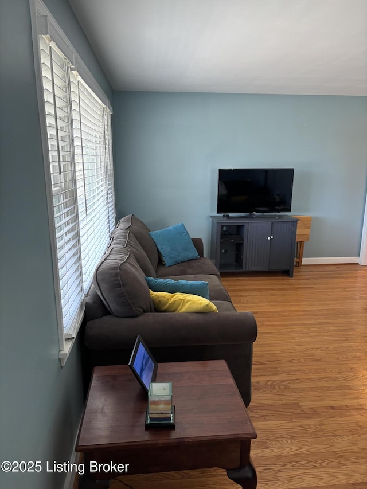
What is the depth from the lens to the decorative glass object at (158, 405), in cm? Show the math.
Edge pixels: (160, 382), (160, 427)
Real span parallel to the image plane ≈ 17.2 cm
Span in pixels = 427 - 382 = 45 px
Focal length ≈ 340 px
Distance from the camera = focal length × real span / span in pixels = 340 × 17.2 / 45 = 130.0 cm
